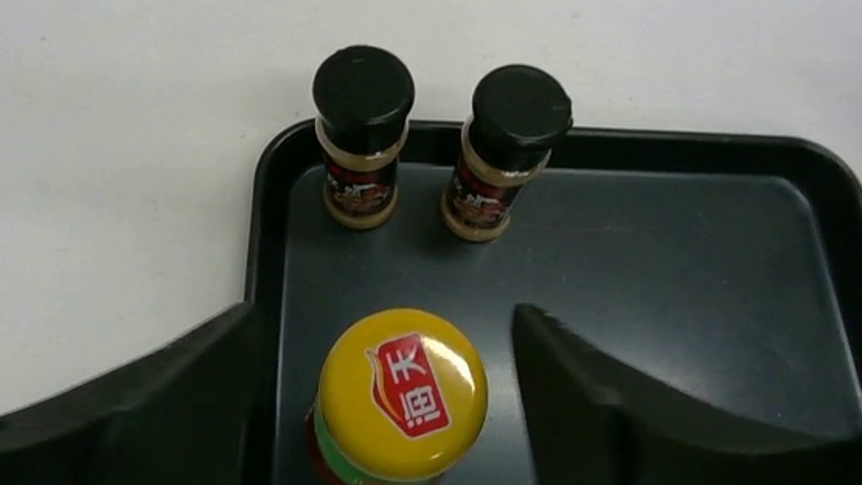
Along the gripper's pointing direction, how far is the fingertip plane from the black tray seen at (713, 258), in cm? No need to be exact.
Answer:
13 cm.
Is the closest approach of the TCP's axis to the short dark brown black-capped bottle seen at (513, 129) within 4 cm? True or false?
Answer:
False.
What direction, left or right, puts the gripper in line with the black tray seen at (713, 258)?
Answer:
Right.
Could you estimate how far the yellow cap seen at (403, 394) is from the fingertips of the gripper, in cm? No need to be exact.
Answer:
2 cm.
What's the along-axis gap between the gripper tips and the short dark brown black-capped bottle seen at (513, 129), in cm? No need to be exact.
Answer:
11 cm.
